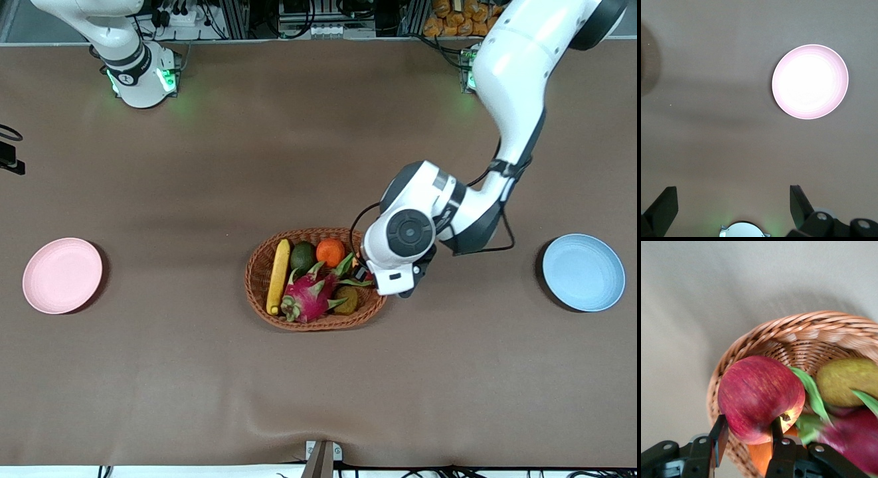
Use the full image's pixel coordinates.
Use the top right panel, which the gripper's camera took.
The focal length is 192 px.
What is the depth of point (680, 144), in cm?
61.6
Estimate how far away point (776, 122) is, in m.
0.556
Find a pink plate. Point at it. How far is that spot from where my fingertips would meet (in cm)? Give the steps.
Where the fingertips would meet: pixel (733, 188), depth ≈ 16.4 cm
Pink plate: pixel (810, 81), depth ≈ 50.6 cm
Forward = object depth - fingertip depth = 50.6 - 16.4 = 34.2 cm
Right of the fingertips ≈ 18.3 cm
Down from the fingertips ≈ -16.0 cm
Total distance = √(forward² + right² + down²) = √(34.2² + 18.3² + (-16.0)²) = 42.0 cm
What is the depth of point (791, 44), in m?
0.493
